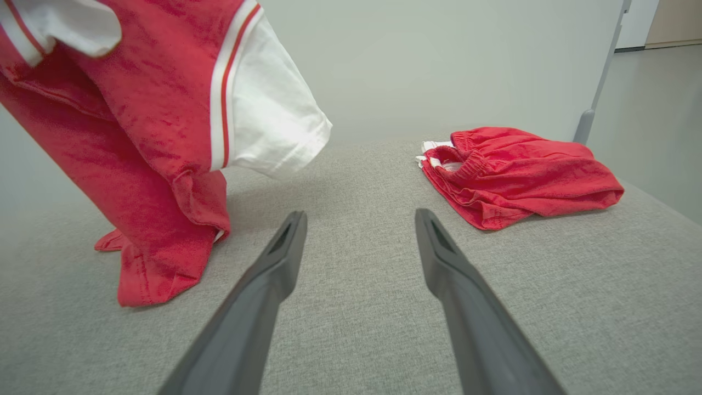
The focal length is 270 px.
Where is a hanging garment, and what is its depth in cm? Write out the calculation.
Position in the image: (159, 126)
Edge pixels: (58, 165), (276, 36)
Apparent size = √((276 − 58)² + (165 − 36)²) = 253 px
Physical size ≈ 18.6 cm
Depth = focal length × physical size ÷ apparent size = 270 × 18.6 ÷ 253 = 19.8 cm
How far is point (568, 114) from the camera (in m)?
0.797
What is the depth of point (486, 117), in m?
0.774
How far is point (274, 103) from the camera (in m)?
0.234
